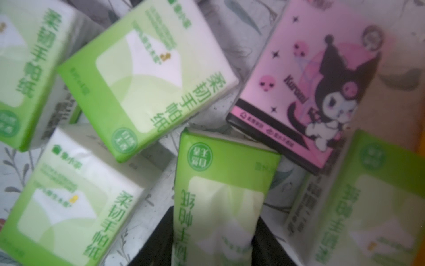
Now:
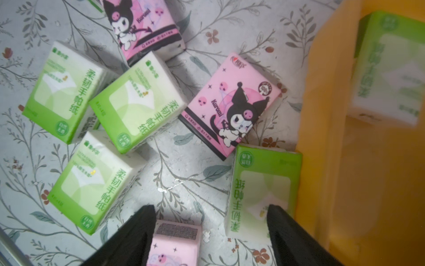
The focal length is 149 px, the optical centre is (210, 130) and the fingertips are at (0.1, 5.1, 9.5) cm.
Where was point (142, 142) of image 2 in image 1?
[154, 142]
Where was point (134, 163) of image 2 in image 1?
[145, 179]
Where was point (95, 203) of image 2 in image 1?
[83, 249]
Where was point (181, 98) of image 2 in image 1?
[231, 69]
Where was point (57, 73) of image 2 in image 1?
out of view
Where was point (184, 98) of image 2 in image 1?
[235, 71]
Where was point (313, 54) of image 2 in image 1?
out of view
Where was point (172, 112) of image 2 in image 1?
[213, 94]
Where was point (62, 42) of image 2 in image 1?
out of view
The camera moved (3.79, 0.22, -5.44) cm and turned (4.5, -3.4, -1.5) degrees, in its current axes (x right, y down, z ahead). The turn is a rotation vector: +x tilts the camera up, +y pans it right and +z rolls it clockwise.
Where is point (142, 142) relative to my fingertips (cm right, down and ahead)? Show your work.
Match in image 1: (154, 142)
Lens distortion: small
Corrected for the turn = (154, 142) rotated by (-4.5, 3.4, 1.5) degrees = (163, 152)
Disparity in x = 163 - 142 = 21 px
Pixels from centre = 163 - 210 = -47 px
Depth = (focal length * move right - pixels from centre * move ahead) / disparity = (149 * 3.79 - (-47) * (-5.44)) / 21 = (564.71 - 255.68) / 21 = 309.03 / 21 = 14.7 cm
Right of the camera = (x - centre x) * depth / focal length = (142 - 210) * 14.7 / 149 = -6.7 cm
Down from the camera = (y - centre y) * depth / focal length = (142 - 130) * 14.7 / 149 = 1.2 cm
From the fingertips = (right, down, depth) - fingertips = (-6.7, 1.2, 14.7) - (0.1, 5.1, 9.5) = (-6.8, -3.9, 5.2) cm
Would closing now pinch that exact spot? no
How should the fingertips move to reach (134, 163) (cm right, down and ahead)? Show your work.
Match in image 1: (145, 179)
Lens distortion: small
Corrected for the turn = (145, 179) rotated by (-4.5, 3.4, 1.5) degrees = (152, 189)
Disparity in y = 189 - 163 = 26 px
Pixels from centre = 189 - 130 = 59 px
Depth = (focal length * move down - pixels from centre * move ahead) / disparity = (149 * 0.22 - 59 * (-5.44)) / 26 = (32.78 - (-320.96)) / 26 = 353.74 / 26 = 13.6 cm
Right of the camera ≈ -7.0 cm
Down from the camera ≈ 2.8 cm
From the fingertips = (right, down, depth) - fingertips = (-7.0, 2.8, 13.6) - (0.1, 5.1, 9.5) = (-7.1, -2.3, 4.1) cm
Would closing now pinch that exact spot? no
